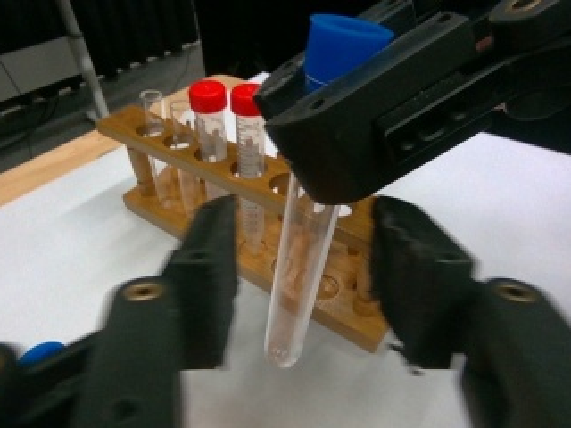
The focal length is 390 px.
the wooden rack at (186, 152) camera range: 25 cm.
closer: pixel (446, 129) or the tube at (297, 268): Pixel (446, 129).
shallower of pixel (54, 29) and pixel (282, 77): Pixel (282, 77).
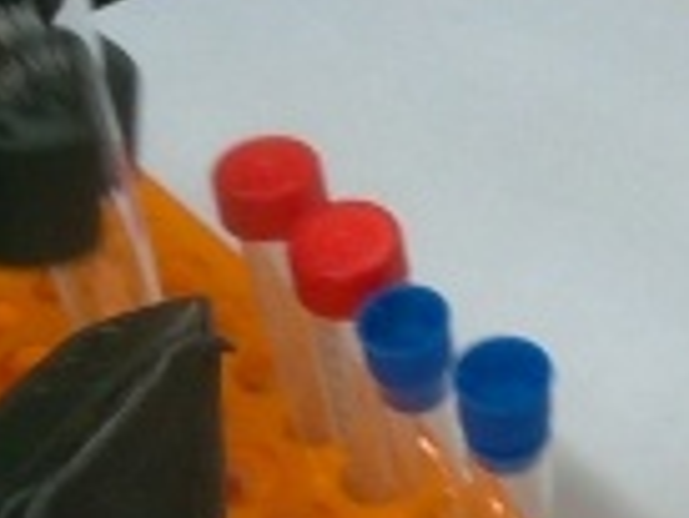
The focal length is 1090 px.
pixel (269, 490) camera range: 25 cm.
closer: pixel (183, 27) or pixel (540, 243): Pixel (540, 243).
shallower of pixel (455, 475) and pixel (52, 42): Pixel (52, 42).
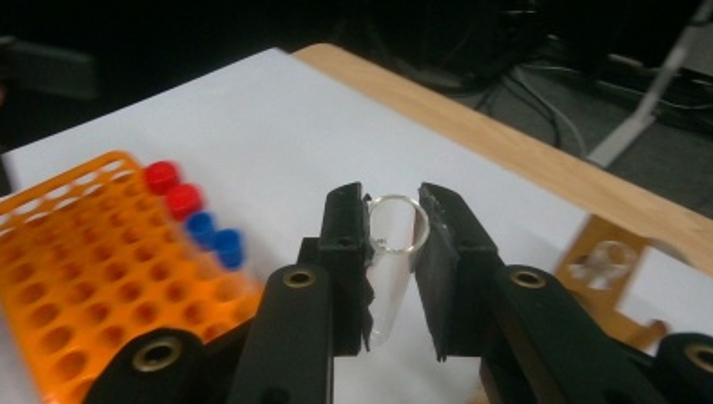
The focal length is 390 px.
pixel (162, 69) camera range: 105 cm.
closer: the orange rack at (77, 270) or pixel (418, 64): The orange rack at (77, 270).
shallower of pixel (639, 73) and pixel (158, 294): Pixel (158, 294).
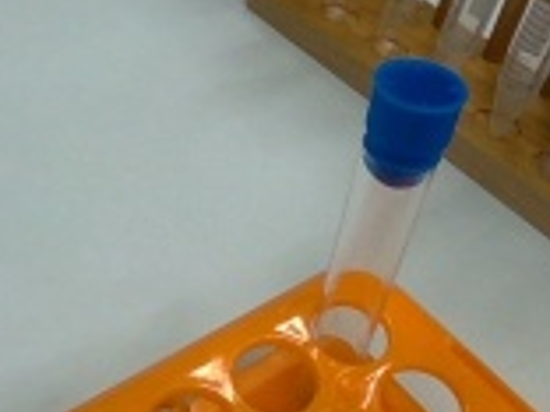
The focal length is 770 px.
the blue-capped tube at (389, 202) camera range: 14 cm.
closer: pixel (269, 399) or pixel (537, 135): Pixel (269, 399).
